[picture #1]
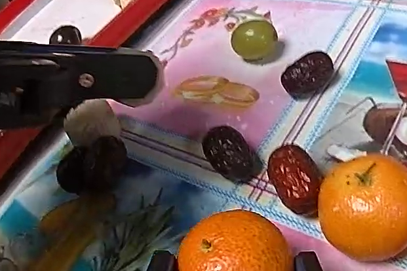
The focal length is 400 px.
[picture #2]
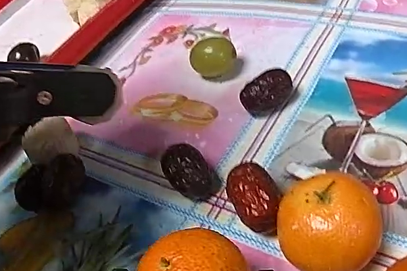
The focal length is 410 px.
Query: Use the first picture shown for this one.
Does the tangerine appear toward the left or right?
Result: right
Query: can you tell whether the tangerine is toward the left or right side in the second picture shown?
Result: right
